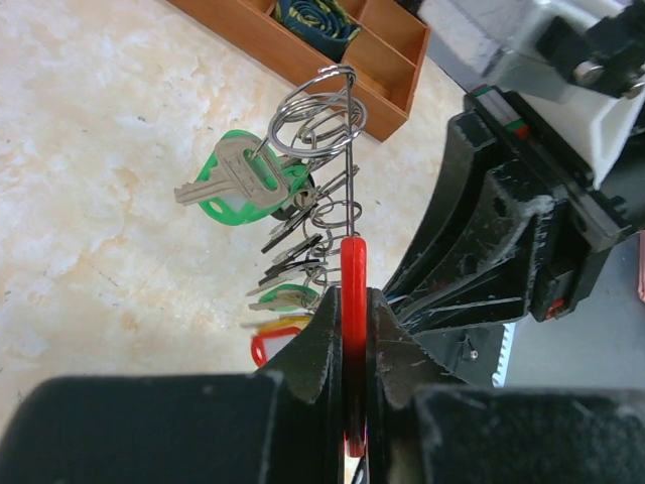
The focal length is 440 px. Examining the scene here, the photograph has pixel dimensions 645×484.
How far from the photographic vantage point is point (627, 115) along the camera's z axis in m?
0.12

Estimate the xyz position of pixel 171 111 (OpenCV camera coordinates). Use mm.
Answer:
(-130, -113, 389)

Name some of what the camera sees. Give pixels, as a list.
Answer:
- keyring (334, 151)
- green key (239, 182)

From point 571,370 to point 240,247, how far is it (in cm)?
42.6

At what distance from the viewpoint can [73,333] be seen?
0.969 feet

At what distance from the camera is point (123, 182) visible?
0.35 m

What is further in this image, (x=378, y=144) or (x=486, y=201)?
(x=378, y=144)

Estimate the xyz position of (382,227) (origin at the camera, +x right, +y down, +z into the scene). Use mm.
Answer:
(64, -15, 455)

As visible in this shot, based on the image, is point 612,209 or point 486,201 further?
point 486,201

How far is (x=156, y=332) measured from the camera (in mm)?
318

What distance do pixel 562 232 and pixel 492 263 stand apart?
0.091 feet

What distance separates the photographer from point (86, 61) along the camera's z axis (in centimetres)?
36.9

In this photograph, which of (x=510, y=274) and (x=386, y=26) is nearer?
(x=510, y=274)

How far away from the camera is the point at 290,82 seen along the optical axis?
0.47 m

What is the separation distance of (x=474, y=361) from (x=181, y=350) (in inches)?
11.23

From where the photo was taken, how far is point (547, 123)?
14.4 centimetres

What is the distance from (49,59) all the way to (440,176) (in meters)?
0.34

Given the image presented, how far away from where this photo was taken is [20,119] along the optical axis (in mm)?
329
